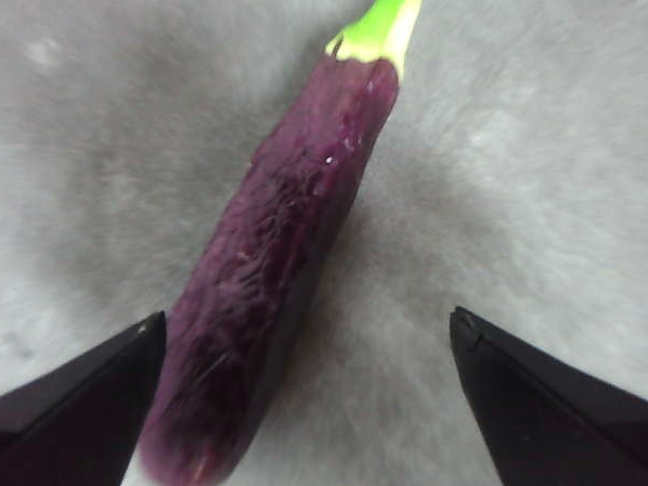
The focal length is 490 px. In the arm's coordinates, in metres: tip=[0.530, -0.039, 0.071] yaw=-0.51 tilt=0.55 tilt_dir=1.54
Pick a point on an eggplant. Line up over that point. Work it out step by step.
Eggplant: pixel (280, 259)
Going straight down, the gripper lands at: (346, 315)
Error right in the picture ≈ -0.014 m
Error up in the picture ≈ 0.019 m
Picture right, in the arm's axes = (cos(yaw), sin(yaw)) = (cos(-0.51), sin(-0.51)) = (0.873, -0.488)
Picture up, in the arm's axes = (-sin(yaw), cos(yaw)) = (0.488, 0.873)
Move = error right × picture right + error up × picture up = -0.014 × (0.873, -0.488) + 0.019 × (0.488, 0.873) = (-0.003, 0.023) m
Target = tip + move = (0.530, -0.039) + (-0.003, 0.023) = (0.527, -0.016) m
Distance to move = √((-0.003)² + 0.023²) = 0.023 m
Lined up to begin with (within 0.02 m)? 0.023 ≥ 0.02, so no
